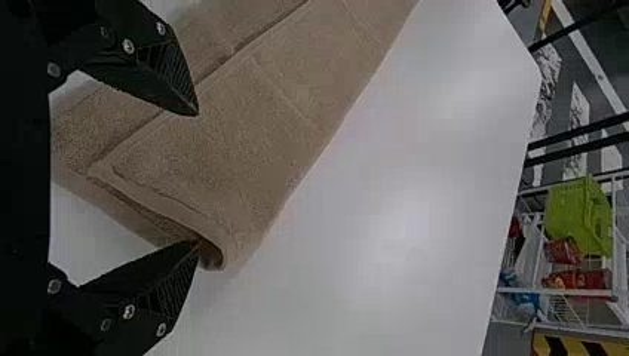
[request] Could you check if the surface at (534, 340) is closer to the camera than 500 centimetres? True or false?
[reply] True.
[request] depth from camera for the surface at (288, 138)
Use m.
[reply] 0.353 metres.
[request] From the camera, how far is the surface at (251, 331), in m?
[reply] 0.286 metres.
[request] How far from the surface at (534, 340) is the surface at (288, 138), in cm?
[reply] 232.7 centimetres.
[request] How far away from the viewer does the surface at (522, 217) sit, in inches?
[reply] 81.0 inches.
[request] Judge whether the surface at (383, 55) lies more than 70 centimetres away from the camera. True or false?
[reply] False.
